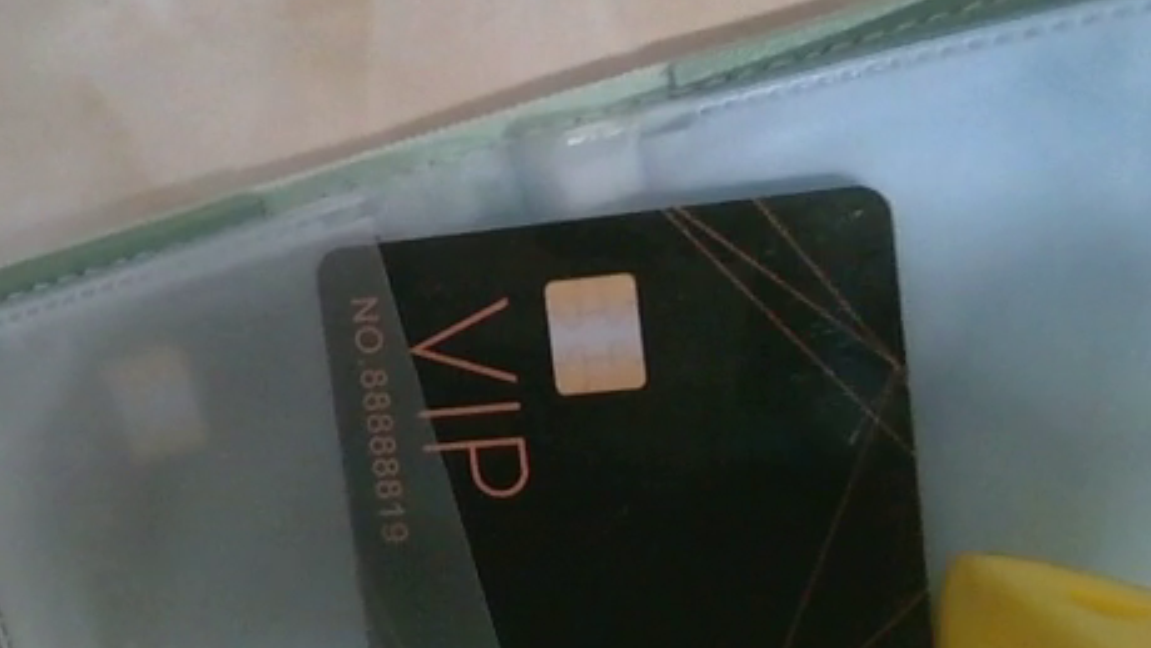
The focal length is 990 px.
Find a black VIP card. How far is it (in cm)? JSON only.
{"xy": [626, 431], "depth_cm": 9.4}
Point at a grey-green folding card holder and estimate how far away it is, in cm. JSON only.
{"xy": [1047, 116], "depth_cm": 9.0}
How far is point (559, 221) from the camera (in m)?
0.094
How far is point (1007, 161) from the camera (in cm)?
9.0
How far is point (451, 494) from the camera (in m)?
0.098
